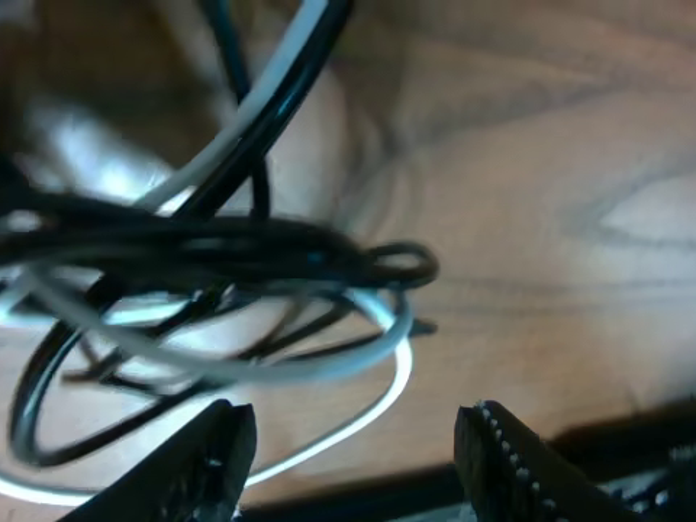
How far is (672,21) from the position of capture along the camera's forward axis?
0.122 meters

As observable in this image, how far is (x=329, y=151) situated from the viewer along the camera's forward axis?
0.386ft

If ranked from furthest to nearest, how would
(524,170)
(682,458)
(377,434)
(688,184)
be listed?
1. (682,458)
2. (377,434)
3. (688,184)
4. (524,170)

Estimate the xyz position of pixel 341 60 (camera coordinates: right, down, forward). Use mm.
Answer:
(-1, -45, 104)

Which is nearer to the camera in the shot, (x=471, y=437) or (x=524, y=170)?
(x=471, y=437)

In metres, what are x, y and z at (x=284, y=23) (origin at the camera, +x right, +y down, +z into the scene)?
(-0.013, -0.049, 0.097)

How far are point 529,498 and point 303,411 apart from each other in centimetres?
12.5

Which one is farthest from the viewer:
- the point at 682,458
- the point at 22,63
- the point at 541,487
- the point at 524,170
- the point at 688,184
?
the point at 682,458

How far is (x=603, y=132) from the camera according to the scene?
139 mm

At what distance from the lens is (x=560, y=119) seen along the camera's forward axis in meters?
0.131

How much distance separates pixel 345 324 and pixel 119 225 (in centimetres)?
9.0

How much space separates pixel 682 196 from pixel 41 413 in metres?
0.230

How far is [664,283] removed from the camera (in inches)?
7.92

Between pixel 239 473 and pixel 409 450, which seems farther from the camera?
pixel 409 450

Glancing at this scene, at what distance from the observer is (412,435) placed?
0.725ft

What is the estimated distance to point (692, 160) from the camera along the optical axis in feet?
0.517

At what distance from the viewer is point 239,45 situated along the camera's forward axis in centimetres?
9.7

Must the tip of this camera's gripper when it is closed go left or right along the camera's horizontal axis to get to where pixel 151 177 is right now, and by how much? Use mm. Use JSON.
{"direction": "left", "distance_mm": 46}

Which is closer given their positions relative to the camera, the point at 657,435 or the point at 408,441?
the point at 408,441

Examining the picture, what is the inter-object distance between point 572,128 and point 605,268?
0.073 metres

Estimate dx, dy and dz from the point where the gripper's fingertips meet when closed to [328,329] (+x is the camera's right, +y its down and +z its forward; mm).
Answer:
(-7, -11, 63)

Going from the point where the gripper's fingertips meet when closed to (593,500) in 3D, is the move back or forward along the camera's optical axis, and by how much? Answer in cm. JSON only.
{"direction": "back", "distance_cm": 3.7}

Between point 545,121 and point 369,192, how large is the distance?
54mm

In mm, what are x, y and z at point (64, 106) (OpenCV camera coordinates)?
(-57, -31, 95)

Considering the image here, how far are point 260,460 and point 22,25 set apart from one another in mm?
170

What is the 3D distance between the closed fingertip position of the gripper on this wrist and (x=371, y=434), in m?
0.122

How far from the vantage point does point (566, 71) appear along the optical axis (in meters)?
0.122
